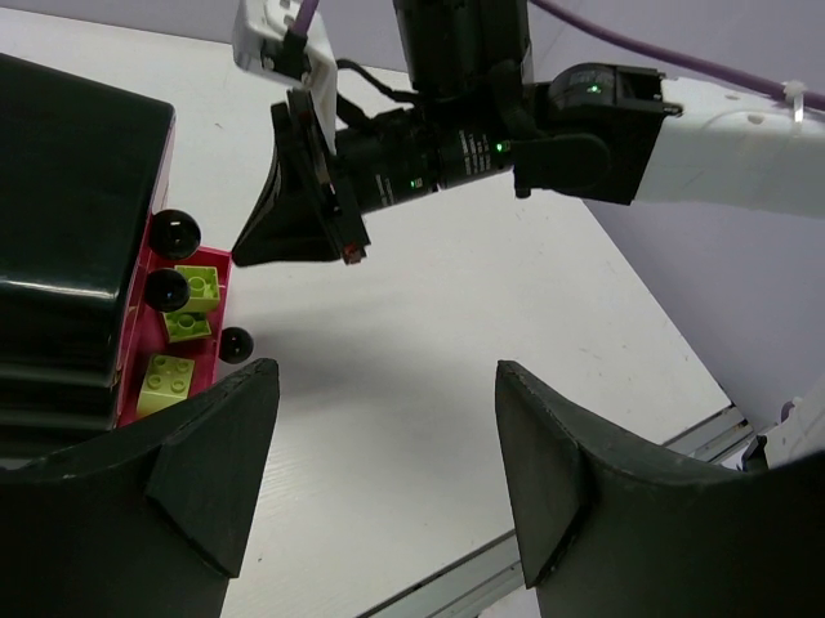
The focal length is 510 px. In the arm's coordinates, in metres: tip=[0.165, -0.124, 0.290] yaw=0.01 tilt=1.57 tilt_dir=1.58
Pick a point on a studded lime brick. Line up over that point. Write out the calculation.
Studded lime brick: pixel (204, 292)
Where the gripper would land: (214, 569)
Gap right in the image ~ -0.061 m
Gap up in the image ~ 0.181 m
Image right, in the arm's axes = (cos(yaw), sin(yaw)) = (cos(0.01), sin(0.01)) = (1.000, 0.010)
Image up, in the arm's axes = (-sin(yaw), cos(yaw)) = (-0.010, 1.000)
Move = gap right * image right + gap up * image up = -0.061 * (1.000, 0.010) + 0.181 * (-0.010, 1.000) = (-0.063, 0.180) m
Target = tip + move = (0.165, -0.124) + (-0.063, 0.180) = (0.102, 0.056) m
Distance to move = sqrt((-0.063)**2 + 0.180**2) = 0.191 m
Lined up already (within 0.02 m)? 0.191 >= 0.02, so no
